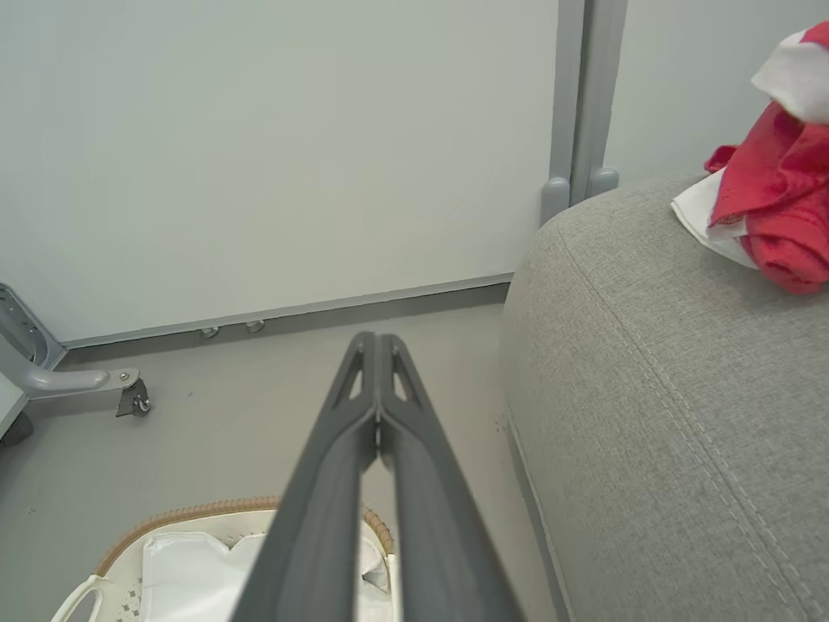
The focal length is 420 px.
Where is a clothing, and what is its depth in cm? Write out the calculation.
Pixel: (812, 208)
Endpoints: (793, 34), (793, 292)
Size in pixels = 292 - 34 = 258 px
Actual size ≈ 12.9 cm
Distance from the camera = focal length × actual size / size in pixels = 420 × 12.9 / 258 = 21.0 cm
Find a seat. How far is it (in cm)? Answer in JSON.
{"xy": [715, 390], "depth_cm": 21.0}
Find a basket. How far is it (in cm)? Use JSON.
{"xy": [199, 511], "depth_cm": 44.5}
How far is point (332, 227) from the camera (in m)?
0.689
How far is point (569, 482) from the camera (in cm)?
29.5
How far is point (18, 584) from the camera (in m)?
0.589
